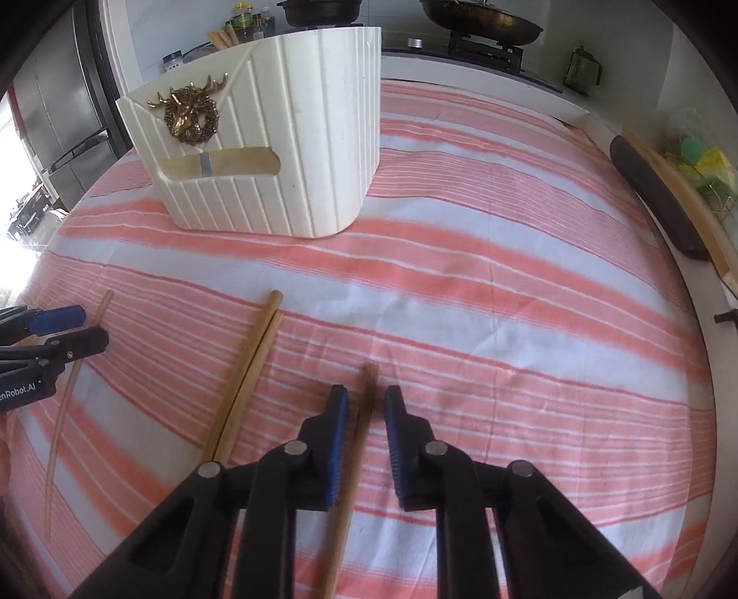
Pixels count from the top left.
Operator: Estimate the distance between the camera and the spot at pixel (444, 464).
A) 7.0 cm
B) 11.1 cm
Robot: A)
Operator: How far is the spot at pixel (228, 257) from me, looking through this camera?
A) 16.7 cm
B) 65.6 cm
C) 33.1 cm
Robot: A)
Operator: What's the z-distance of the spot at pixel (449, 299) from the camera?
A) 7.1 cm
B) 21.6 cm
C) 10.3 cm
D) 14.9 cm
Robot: D)
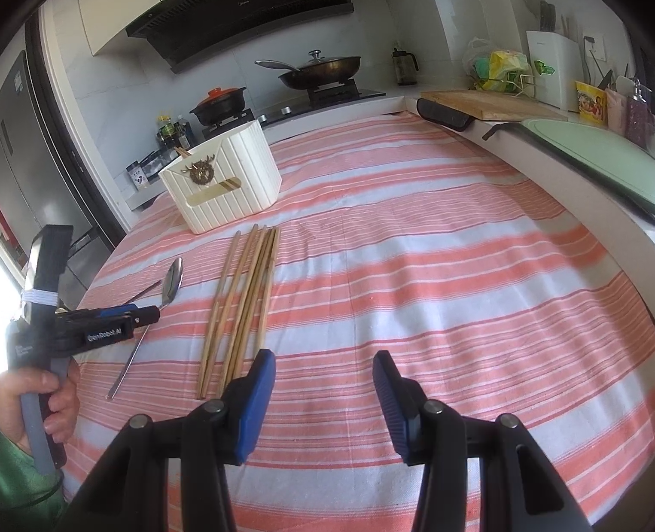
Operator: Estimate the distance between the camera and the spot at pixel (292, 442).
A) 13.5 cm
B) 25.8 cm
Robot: A)
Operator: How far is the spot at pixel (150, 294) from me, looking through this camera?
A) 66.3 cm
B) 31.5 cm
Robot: B)
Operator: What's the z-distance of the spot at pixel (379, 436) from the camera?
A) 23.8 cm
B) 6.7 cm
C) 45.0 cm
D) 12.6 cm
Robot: D)
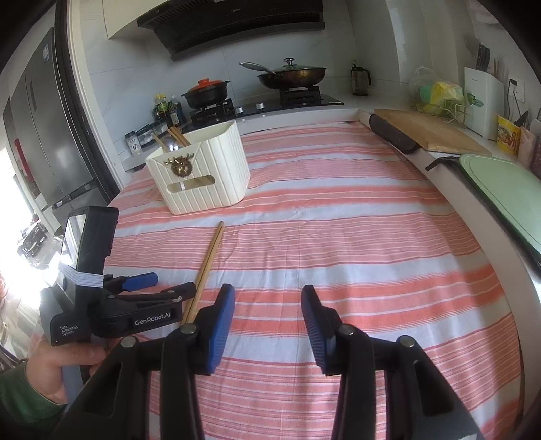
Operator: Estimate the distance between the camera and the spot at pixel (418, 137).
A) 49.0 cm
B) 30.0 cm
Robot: B)
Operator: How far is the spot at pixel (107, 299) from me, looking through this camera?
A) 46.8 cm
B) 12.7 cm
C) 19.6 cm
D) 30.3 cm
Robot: B)
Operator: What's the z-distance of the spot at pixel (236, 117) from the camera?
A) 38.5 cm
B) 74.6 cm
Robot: B)
